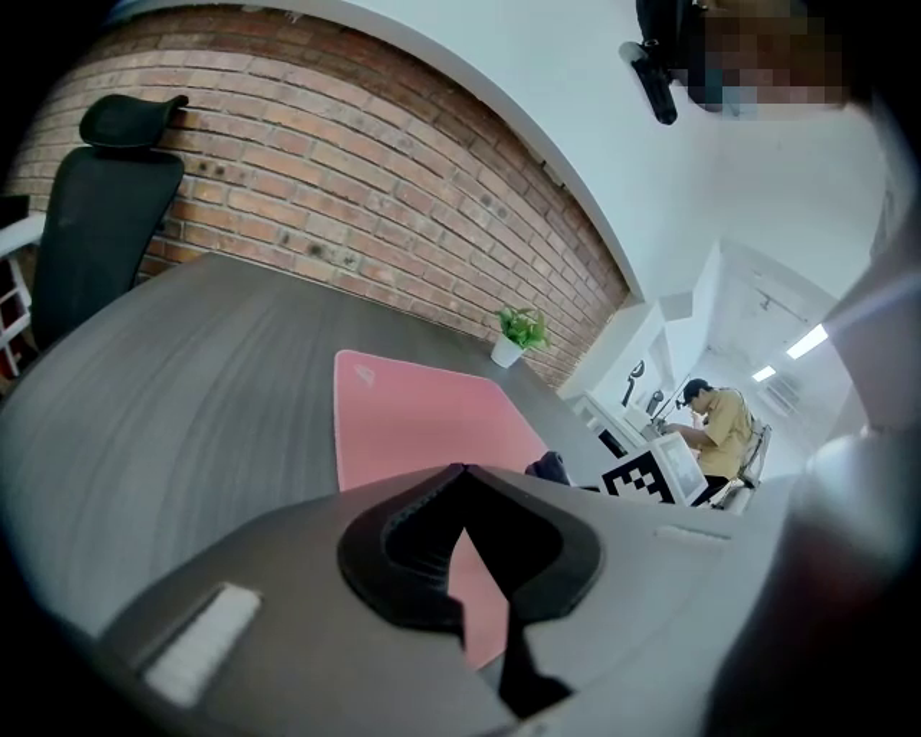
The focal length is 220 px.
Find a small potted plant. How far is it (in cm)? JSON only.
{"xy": [523, 326], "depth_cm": 71.2}
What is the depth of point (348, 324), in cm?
44.6
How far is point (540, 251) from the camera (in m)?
0.78
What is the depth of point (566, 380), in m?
1.43
